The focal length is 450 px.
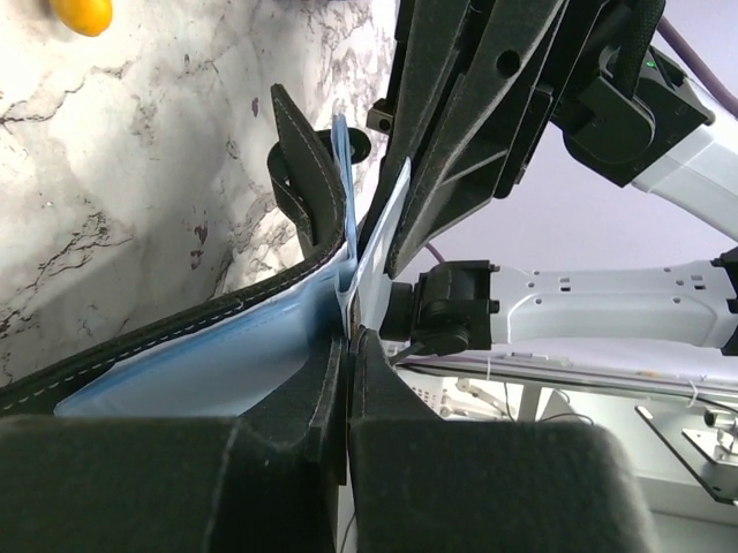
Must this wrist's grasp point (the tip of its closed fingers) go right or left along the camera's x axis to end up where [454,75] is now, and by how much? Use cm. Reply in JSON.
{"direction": "right", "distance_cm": 3.5}

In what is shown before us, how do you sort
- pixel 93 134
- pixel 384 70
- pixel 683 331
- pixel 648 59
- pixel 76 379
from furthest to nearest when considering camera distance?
pixel 384 70, pixel 683 331, pixel 648 59, pixel 93 134, pixel 76 379

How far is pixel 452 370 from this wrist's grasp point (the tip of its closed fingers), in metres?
0.693

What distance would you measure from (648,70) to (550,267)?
0.522m

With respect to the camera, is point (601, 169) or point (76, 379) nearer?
point (76, 379)

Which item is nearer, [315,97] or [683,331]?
[315,97]

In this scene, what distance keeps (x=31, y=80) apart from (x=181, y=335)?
76 mm

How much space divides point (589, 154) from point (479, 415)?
51.61 inches

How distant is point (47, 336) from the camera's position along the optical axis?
0.123 metres

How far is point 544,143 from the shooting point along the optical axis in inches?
25.62

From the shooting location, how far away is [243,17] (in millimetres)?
210

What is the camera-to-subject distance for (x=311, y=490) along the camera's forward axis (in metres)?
0.056

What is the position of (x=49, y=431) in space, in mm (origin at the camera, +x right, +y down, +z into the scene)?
(-24, 11, 33)

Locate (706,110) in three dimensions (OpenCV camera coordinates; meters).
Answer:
(0.185, -0.096, 0.248)

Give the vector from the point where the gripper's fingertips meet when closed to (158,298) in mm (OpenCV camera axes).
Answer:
(-74, -12, 20)

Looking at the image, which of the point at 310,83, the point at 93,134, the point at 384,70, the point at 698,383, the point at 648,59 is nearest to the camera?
the point at 93,134

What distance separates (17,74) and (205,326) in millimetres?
77

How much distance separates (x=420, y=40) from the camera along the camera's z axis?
154 mm

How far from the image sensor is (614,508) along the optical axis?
30mm

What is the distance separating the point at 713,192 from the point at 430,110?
0.228 m

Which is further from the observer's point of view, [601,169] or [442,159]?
[601,169]

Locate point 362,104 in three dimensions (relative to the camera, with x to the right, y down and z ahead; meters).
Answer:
(-0.011, -0.184, 0.465)

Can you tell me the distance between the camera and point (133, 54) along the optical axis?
0.471 ft

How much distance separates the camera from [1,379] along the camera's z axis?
0.366ft

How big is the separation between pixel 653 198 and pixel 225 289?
0.663 meters

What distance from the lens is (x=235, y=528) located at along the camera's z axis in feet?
0.120

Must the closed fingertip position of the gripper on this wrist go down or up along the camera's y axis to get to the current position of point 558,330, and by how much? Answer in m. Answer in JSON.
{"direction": "down", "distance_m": 0.025}
